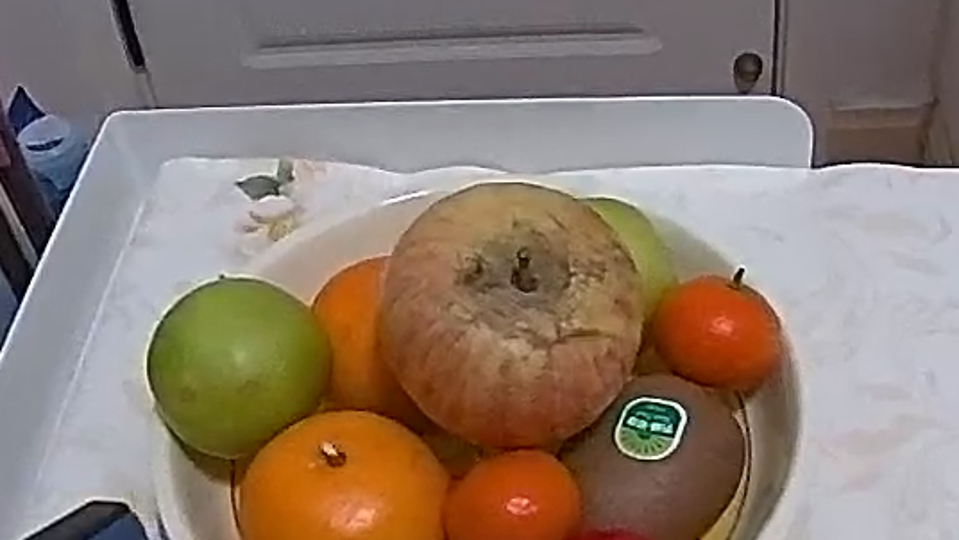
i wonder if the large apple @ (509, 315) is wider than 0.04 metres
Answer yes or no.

yes

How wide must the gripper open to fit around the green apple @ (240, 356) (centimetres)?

Approximately 5.3 centimetres.

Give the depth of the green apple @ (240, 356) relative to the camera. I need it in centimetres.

It's 36.8 centimetres away.

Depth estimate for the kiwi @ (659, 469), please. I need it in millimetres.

364 millimetres, roughly.

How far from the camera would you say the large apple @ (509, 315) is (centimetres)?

33.9 centimetres.

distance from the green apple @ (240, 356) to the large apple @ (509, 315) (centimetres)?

8.4 centimetres

